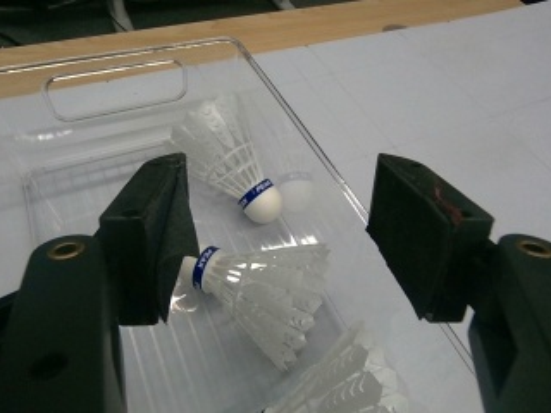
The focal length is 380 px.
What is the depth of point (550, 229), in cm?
28.3
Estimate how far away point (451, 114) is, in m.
0.350
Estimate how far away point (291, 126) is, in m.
0.206
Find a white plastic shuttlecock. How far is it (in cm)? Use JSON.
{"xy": [266, 284], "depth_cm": 17.2}
